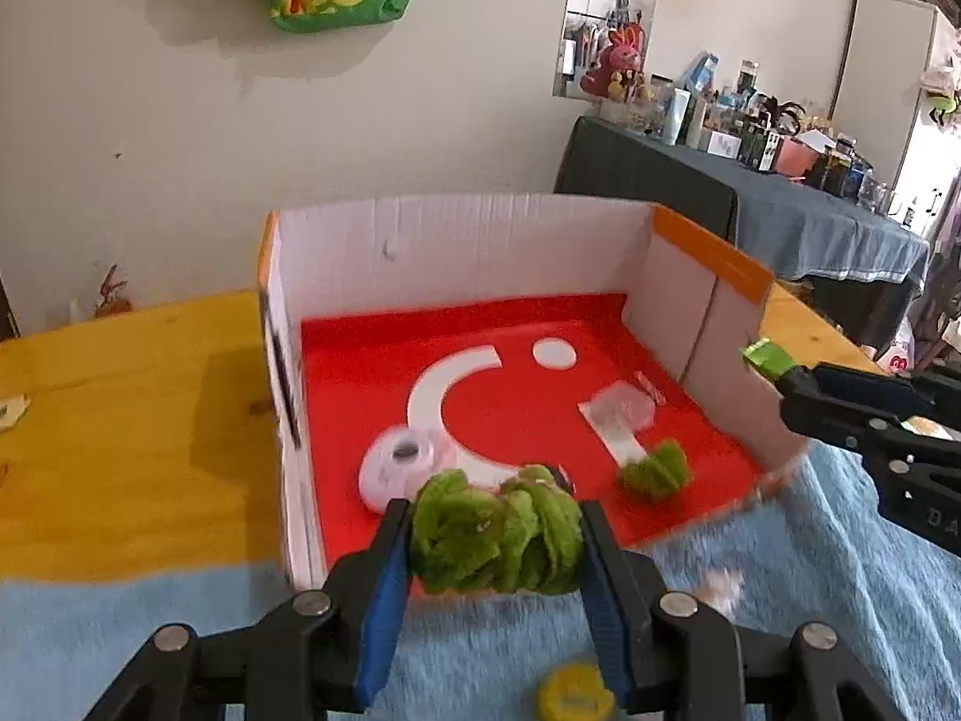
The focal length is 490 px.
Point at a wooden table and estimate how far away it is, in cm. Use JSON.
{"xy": [96, 426], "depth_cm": 26.1}
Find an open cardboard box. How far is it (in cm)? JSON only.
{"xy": [462, 251], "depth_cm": 33.0}
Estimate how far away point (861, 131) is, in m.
1.330
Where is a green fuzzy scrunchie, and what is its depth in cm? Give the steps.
Pixel: (498, 542)
Opposite edges: (412, 529), (582, 530)
Apparent span = sqrt((582 - 412)^2 + (530 - 529)^2) = 170 px
Actual span: about 3.9 cm
Depth = focal length * actual span / apparent span = 490 * 3.9 / 170 = 11.2 cm
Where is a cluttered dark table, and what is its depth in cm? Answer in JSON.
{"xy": [812, 212], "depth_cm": 93.0}
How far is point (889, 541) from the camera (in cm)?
23.6
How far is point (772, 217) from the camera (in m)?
0.895
